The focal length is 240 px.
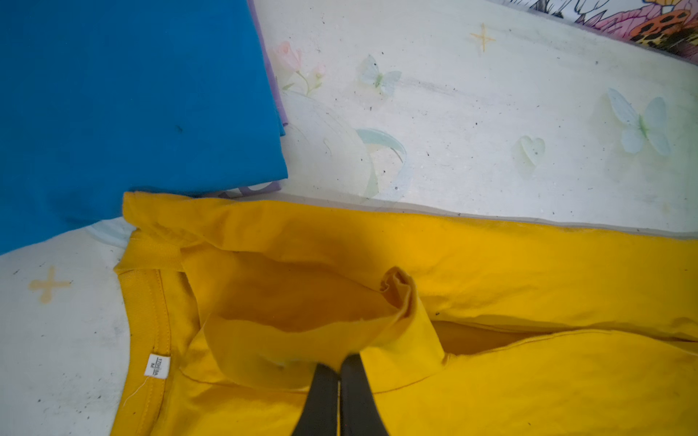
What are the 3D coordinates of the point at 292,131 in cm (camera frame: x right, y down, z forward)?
(-4.5, -6.8, 22.8)

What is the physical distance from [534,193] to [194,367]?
36.4 centimetres

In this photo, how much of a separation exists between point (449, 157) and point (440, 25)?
146 mm

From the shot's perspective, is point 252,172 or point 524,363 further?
point 524,363

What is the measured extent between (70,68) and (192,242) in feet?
0.429

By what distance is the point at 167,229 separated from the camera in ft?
0.570

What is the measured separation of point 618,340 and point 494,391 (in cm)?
15.9

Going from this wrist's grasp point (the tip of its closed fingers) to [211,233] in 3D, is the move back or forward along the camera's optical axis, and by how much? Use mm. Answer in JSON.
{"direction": "forward", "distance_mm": 84}

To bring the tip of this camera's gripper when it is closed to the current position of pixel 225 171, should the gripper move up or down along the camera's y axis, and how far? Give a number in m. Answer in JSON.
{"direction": "up", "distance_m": 0.076}

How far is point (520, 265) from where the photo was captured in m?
0.251

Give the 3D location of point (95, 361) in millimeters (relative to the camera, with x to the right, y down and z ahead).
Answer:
(-177, 103, 177)

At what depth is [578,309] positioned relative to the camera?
0.261 metres

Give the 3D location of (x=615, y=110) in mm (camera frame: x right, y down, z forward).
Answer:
(358, -121, 318)

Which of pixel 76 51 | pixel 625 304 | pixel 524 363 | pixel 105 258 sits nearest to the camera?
pixel 76 51

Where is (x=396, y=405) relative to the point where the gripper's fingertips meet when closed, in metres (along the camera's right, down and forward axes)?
(0.049, 0.104, 0.113)

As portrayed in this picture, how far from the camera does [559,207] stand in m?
0.279

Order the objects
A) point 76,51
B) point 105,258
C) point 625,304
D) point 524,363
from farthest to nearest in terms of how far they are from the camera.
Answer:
point 625,304
point 524,363
point 105,258
point 76,51

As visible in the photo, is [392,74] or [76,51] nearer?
[76,51]

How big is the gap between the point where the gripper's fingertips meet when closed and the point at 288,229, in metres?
0.118

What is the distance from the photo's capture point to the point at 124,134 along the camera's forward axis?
160 mm

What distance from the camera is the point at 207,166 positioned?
0.170 m

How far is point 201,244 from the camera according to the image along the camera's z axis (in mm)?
188

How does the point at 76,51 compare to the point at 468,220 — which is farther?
the point at 468,220

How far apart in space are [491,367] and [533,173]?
20.0 cm

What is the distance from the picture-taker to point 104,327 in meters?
0.181

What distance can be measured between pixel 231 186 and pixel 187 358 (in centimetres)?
12.4

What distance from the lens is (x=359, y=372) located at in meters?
0.072
